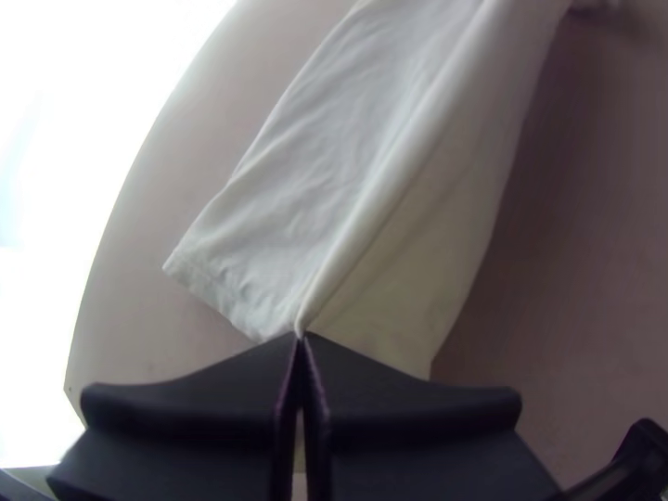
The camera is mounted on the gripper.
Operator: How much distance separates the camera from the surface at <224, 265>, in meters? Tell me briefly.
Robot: From the lens, the surface at <224, 265> is about 0.238 meters away.
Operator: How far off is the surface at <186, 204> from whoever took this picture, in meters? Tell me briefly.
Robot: The surface at <186, 204> lies at roughly 0.291 meters from the camera.
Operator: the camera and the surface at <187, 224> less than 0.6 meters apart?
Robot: Yes
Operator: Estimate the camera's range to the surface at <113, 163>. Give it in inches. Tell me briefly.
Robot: Along the camera's viewing axis, the surface at <113, 163> is 15.1 inches out.
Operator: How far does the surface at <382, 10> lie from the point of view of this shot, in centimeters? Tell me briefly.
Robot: The surface at <382, 10> sits 24.0 centimeters from the camera.
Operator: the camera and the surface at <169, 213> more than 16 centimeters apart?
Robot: Yes
